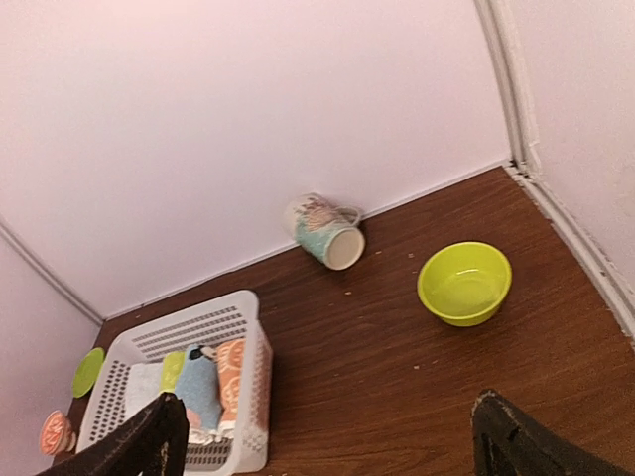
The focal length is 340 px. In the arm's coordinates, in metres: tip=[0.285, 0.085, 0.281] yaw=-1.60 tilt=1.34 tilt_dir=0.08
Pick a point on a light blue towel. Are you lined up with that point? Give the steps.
Light blue towel: at (196, 384)
Spot straight below the gripper: below the image
Error right in the image ≈ -0.286 m
Error up in the image ≈ 0.154 m
Image right, in the arm's axes = (cos(yaw), sin(yaw)) = (cos(-1.60), sin(-1.60)) = (-0.029, -1.000)
Image up, in the arm's axes = (-sin(yaw), cos(yaw)) = (1.000, -0.029)
Move = error right × image right + error up × image up = -0.286 × (-0.029, -1.000) + 0.154 × (1.000, -0.029) = (0.162, 0.282) m
Goal = tip + move = (0.285, 0.085) + (0.162, 0.282) = (0.447, 0.367) m
Distance to move = √(0.162² + 0.282²) = 0.325 m
Lined up (within 0.02 m)? 0.325 ≥ 0.02, so no
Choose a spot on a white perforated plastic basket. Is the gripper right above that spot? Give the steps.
White perforated plastic basket: at (228, 317)
Spot straight below the gripper: below the image
Error right in the image ≈ -0.253 m
Error up in the image ≈ 0.262 m
Image right, in the arm's axes = (cos(yaw), sin(yaw)) = (cos(-1.60), sin(-1.60)) = (-0.029, -1.000)
Image up, in the arm's axes = (-sin(yaw), cos(yaw)) = (1.000, -0.029)
Move = error right × image right + error up × image up = -0.253 × (-0.029, -1.000) + 0.262 × (1.000, -0.029) = (0.269, 0.245) m
Goal = tip + move = (0.285, 0.085) + (0.269, 0.245) = (0.554, 0.330) m
Distance to move = √(0.269² + 0.245²) = 0.364 m
Lined up (within 0.02 m)? 0.364 ≥ 0.02, so no
